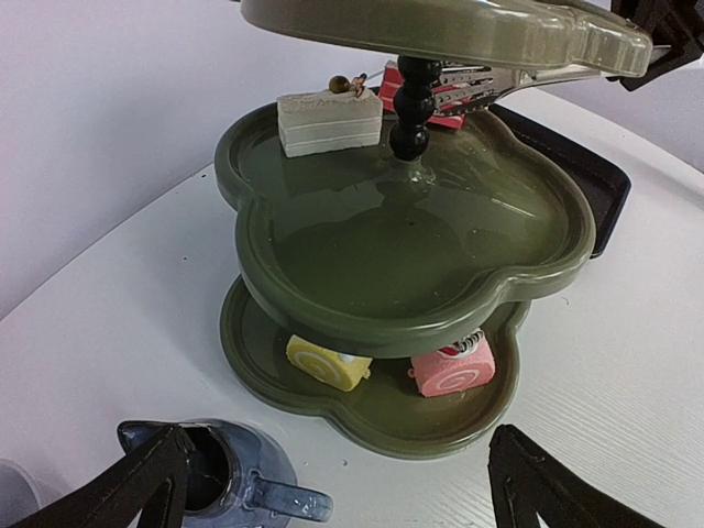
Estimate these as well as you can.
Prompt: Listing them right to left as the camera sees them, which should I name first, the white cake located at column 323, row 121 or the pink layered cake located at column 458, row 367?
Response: The pink layered cake.

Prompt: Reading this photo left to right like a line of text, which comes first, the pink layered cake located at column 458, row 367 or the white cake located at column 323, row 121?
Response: The white cake.

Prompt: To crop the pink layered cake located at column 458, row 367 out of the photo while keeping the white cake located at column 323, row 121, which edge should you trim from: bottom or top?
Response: Bottom.

